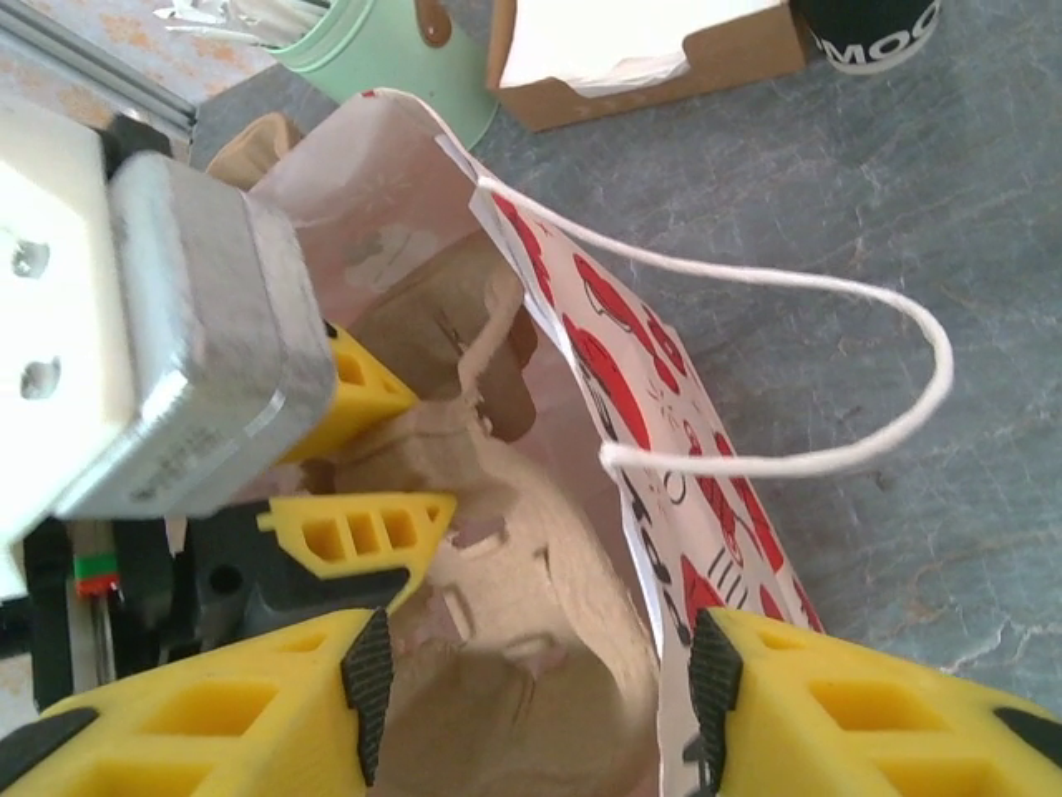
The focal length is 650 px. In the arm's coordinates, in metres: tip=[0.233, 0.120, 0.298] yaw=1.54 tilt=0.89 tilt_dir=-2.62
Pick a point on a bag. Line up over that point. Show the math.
Bag: pixel (385, 198)
Spot straight below the gripper: (849, 591)
Error right in the picture ≈ -0.100 m
Error up in the picture ≈ 0.135 m
Picture right, in the arm's axes = (cos(yaw), sin(yaw)) = (cos(1.54), sin(1.54)) = (0.031, 1.000)
Picture up, in the arm's axes = (-sin(yaw), cos(yaw)) = (-1.000, 0.031)
Move = error right · picture right + error up · picture up = -0.100 · (0.031, 1.000) + 0.135 · (-1.000, 0.031) = (-0.138, -0.096) m
Goal = tip + move = (0.233, 0.120) + (-0.138, -0.096) = (0.095, 0.024) m
Distance to move = √((-0.138)² + (-0.096)²) = 0.168 m
Lined up before moving (within 0.02 m)? 0.168 ≥ 0.02, so no
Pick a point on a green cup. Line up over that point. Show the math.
Green cup: pixel (367, 45)
Spot straight below the gripper: (849, 591)
Error right in the picture ≈ -0.237 m
Error up in the picture ≈ 0.350 m
Picture right, in the arm's axes = (cos(yaw), sin(yaw)) = (cos(1.54), sin(1.54)) = (0.031, 1.000)
Picture up, in the arm's axes = (-sin(yaw), cos(yaw)) = (-1.000, 0.031)
Move = error right · picture right + error up · picture up = -0.237 · (0.031, 1.000) + 0.350 · (-1.000, 0.031) = (-0.357, -0.226) m
Goal = tip + move = (0.233, 0.120) + (-0.357, -0.226) = (-0.124, -0.106) m
Distance to move = √((-0.357)² + (-0.226)²) = 0.423 m
Lined up before moving (within 0.02 m)? 0.423 ≥ 0.02, so no
